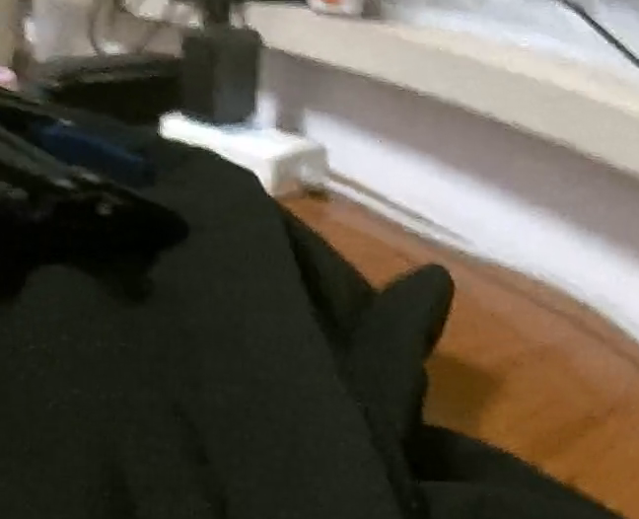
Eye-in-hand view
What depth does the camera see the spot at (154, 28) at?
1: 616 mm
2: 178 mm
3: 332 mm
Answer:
1: 616 mm
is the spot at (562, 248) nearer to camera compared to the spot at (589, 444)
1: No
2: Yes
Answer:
1: No
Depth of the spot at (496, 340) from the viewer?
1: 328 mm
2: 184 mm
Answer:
1: 328 mm
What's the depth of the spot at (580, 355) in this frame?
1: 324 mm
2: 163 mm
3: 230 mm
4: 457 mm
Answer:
1: 324 mm
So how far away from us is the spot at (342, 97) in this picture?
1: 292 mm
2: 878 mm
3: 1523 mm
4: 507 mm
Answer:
4: 507 mm
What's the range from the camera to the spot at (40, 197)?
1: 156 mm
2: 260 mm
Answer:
2: 260 mm
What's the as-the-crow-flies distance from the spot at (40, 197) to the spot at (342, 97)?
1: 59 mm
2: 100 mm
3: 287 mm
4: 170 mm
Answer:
3: 287 mm
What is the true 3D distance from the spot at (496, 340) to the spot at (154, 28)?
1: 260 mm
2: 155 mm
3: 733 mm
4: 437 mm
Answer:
4: 437 mm
